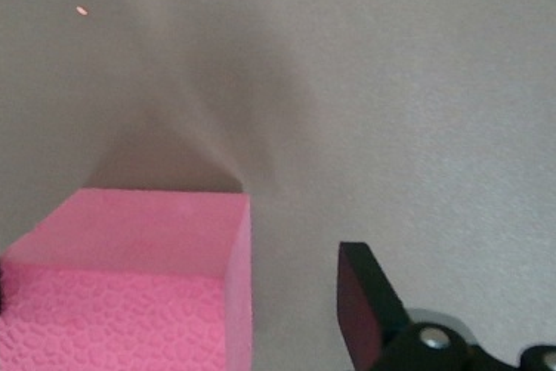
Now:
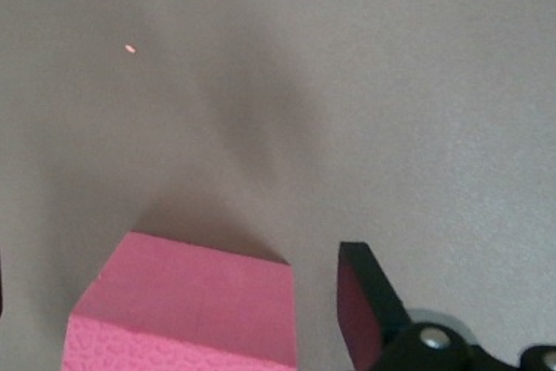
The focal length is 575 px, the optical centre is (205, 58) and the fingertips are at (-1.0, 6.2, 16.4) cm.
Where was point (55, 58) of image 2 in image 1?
[5, 20]
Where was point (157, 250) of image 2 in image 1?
[106, 199]
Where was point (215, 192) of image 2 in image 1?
[173, 146]
